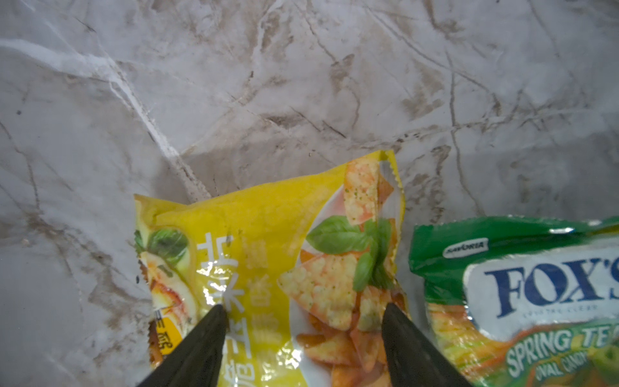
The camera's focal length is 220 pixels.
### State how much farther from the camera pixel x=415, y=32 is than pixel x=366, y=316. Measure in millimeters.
42

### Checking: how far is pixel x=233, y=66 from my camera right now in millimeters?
130

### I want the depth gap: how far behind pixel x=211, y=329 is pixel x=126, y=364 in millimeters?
57

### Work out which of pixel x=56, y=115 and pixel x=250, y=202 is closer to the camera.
pixel x=250, y=202

